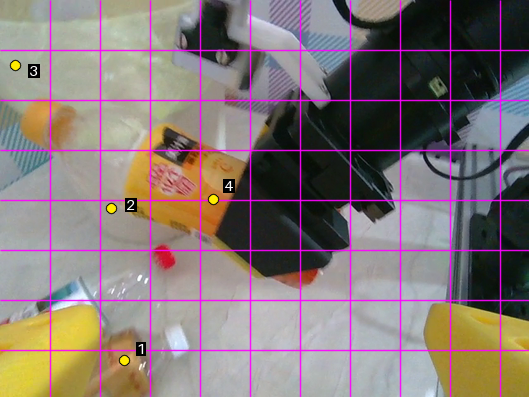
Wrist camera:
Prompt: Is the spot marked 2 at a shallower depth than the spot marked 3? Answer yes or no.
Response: No.

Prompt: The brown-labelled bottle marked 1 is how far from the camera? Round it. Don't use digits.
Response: Twenty-nine centimetres.

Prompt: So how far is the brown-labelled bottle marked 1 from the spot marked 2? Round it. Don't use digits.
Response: Nineteen centimetres.

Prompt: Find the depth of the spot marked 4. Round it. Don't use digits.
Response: Eighteen centimetres.

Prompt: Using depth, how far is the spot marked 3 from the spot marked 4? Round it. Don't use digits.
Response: Twenty-two centimetres.

